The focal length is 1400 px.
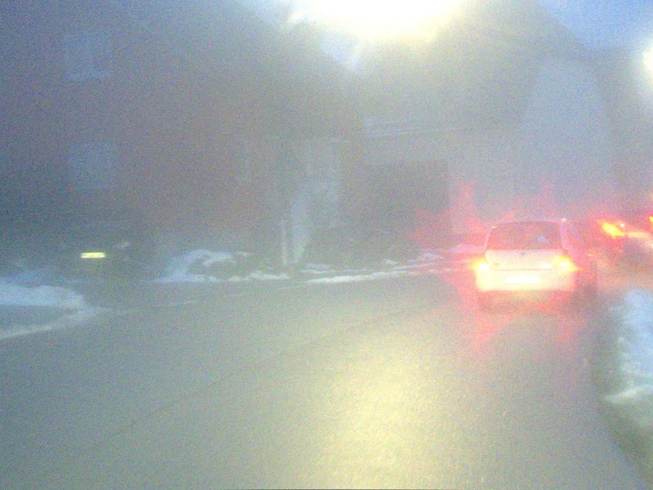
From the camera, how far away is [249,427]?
10.0 meters

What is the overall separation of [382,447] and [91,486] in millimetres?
2132

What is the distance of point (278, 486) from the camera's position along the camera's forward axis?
8094mm

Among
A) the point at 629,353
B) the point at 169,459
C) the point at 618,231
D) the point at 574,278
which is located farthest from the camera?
the point at 618,231

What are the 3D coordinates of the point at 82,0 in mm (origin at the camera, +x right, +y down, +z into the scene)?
(-6354, -6331, 36454)

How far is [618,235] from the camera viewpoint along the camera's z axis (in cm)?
3317

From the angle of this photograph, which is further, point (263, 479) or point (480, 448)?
point (480, 448)

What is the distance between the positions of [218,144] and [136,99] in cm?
252

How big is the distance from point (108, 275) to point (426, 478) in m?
22.6

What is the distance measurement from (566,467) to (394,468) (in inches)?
49.1

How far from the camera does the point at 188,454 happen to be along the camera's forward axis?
9.01 metres

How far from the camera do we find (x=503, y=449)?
30.6 feet

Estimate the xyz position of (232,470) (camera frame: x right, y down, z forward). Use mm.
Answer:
(-563, 1338, 8379)

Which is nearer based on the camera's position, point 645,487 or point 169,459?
point 645,487

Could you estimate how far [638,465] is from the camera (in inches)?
347

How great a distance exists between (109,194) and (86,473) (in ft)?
92.4

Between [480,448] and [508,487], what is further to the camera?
[480,448]

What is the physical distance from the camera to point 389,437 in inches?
383

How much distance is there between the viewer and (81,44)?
3643 cm

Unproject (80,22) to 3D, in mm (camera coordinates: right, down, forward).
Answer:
(-6387, -5728, 36264)

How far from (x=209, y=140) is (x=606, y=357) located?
21331 millimetres

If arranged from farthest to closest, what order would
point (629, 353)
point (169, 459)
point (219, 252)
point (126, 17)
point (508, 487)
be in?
point (126, 17), point (219, 252), point (629, 353), point (169, 459), point (508, 487)

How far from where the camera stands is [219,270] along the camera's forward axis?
30.2 m
